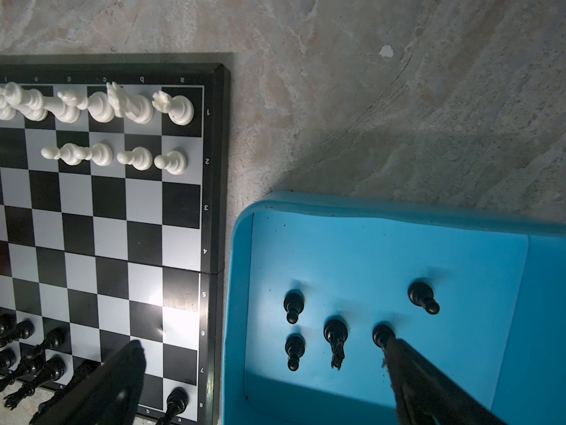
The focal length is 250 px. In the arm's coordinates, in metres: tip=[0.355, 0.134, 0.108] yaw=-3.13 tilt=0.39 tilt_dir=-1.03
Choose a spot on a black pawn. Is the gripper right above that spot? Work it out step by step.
Black pawn: at (421, 294)
Where the gripper would land: (287, 266)
Error right in the picture ~ 0.092 m
Error up in the picture ~ -0.011 m
Picture right, in the arm's axes = (cos(yaw), sin(yaw)) = (cos(-3.13), sin(-3.13)) = (-1.000, -0.012)
Picture up, in the arm's axes = (-sin(yaw), cos(yaw)) = (0.012, -1.000)
Move = error right * picture right + error up * picture up = 0.092 * (-1.000, -0.012) + (-0.011) * (0.012, -1.000) = (-0.092, 0.010) m
Target = tip + move = (0.355, 0.134) + (-0.092, 0.010) = (0.263, 0.144) m
Length of the move = sqrt((-0.092)**2 + 0.010**2) = 0.093 m
Lined up (within 0.02 m)? 0.093 >= 0.02, so no
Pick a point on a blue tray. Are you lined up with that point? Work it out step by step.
Blue tray: at (511, 272)
Where the gripper would land: (287, 266)
Error right in the picture ~ 0.148 m
Error up in the picture ~ 0.004 m
Picture right, in the arm's axes = (cos(yaw), sin(yaw)) = (cos(-3.13), sin(-3.13)) = (-1.000, -0.012)
Picture up, in the arm's axes = (-sin(yaw), cos(yaw)) = (0.012, -1.000)
Move = error right * picture right + error up * picture up = 0.148 * (-1.000, -0.012) + 0.004 * (0.012, -1.000) = (-0.148, -0.006) m
Target = tip + move = (0.355, 0.134) + (-0.148, -0.006) = (0.207, 0.128) m
Length of the move = sqrt((-0.148)**2 + (-0.006)**2) = 0.148 m
Lined up (within 0.02 m)? 0.148 >= 0.02, so no
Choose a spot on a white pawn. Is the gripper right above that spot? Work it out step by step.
White pawn: at (171, 161)
Where the gripper would land: (287, 266)
Error right in the picture ~ -0.077 m
Error up in the picture ~ 0.074 m
Picture right, in the arm's axes = (cos(yaw), sin(yaw)) = (cos(-3.13), sin(-3.13)) = (-1.000, -0.012)
Picture up, in the arm's axes = (-sin(yaw), cos(yaw)) = (0.012, -1.000)
Move = error right * picture right + error up * picture up = -0.077 * (-1.000, -0.012) + 0.074 * (0.012, -1.000) = (0.078, -0.073) m
Target = tip + move = (0.355, 0.134) + (0.078, -0.073) = (0.433, 0.061) m
Length of the move = sqrt(0.078**2 + (-0.073)**2) = 0.107 m
Lined up (within 0.02 m)? 0.107 >= 0.02, so no
